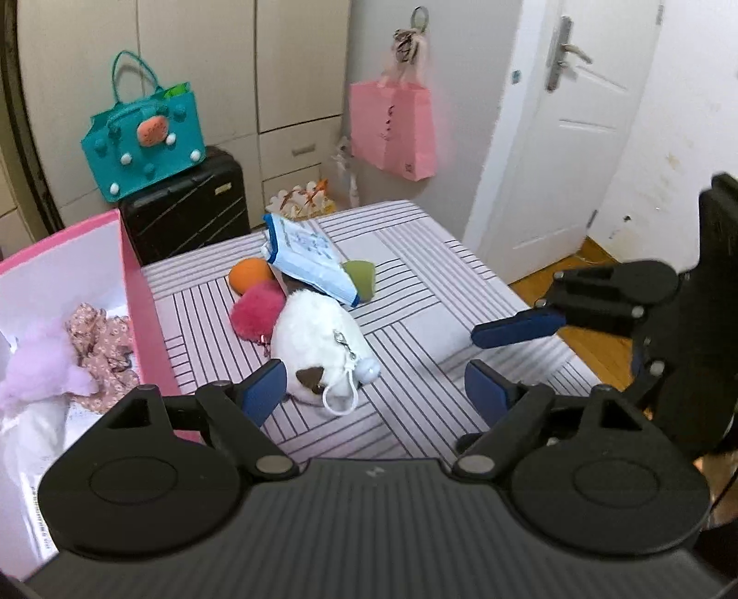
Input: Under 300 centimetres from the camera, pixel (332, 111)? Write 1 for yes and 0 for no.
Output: 1
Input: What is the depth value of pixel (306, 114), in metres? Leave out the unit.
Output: 1.085
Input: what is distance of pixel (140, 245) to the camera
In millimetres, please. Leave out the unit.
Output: 732
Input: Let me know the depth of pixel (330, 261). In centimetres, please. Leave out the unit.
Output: 30.5
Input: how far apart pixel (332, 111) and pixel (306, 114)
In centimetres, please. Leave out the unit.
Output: 11.2
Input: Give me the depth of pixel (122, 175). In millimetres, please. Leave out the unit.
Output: 629
